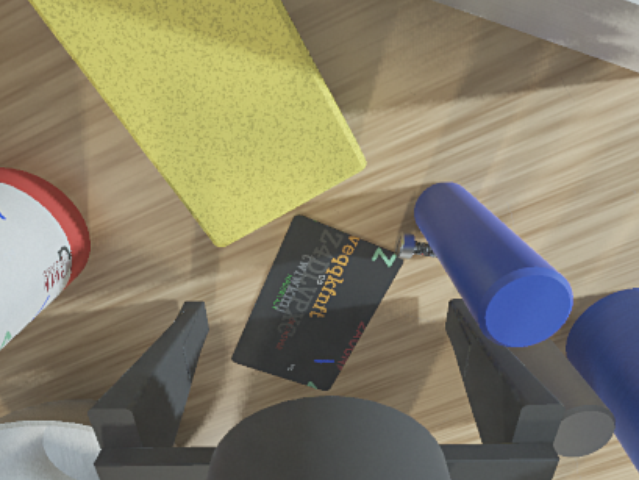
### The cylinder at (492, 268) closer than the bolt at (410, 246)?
Yep

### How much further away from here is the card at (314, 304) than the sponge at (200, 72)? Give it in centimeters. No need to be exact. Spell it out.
Seven centimetres

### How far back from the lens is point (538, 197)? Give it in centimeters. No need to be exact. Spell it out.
Seventeen centimetres

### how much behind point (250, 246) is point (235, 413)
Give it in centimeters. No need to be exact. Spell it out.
Four centimetres

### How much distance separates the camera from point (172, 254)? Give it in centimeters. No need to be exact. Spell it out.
Eighteen centimetres

